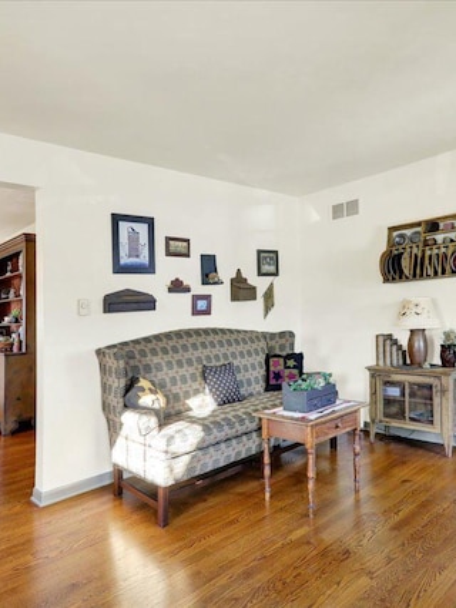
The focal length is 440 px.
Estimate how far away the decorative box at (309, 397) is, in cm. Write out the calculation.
Endpoints: (281, 399), (338, 396)
Actual size: about 37.9 cm
Apparent size = sqrt((338 - 281)^2 + (399 - 396)^2) = 57 px
Distance from the camera = focal length * actual size / apparent size = 440 * 37.9 / 57 = 292.6 cm
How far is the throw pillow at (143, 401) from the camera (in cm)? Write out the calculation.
Endpoints: (124, 390), (166, 406)
Actual size: about 31.2 cm
Apparent size = sqrt((166 - 124)^2 + (406 - 390)^2) = 45 px
Distance from the camera = focal length * actual size / apparent size = 440 * 31.2 / 45 = 305.1 cm
